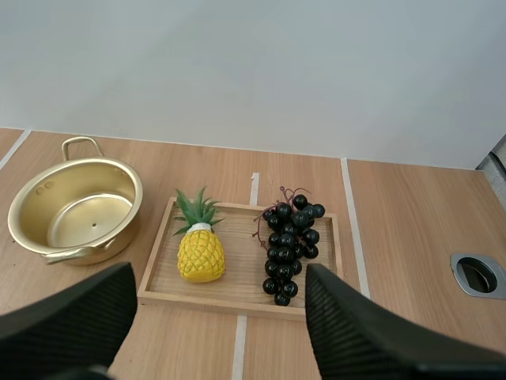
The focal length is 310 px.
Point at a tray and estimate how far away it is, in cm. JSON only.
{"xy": [236, 293], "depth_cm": 40.4}
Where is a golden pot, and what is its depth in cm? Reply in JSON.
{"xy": [74, 214], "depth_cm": 46.1}
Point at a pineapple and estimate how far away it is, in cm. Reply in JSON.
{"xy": [201, 256], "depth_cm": 37.3}
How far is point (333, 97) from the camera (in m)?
0.494
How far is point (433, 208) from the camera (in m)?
0.522
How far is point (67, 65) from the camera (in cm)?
48.3
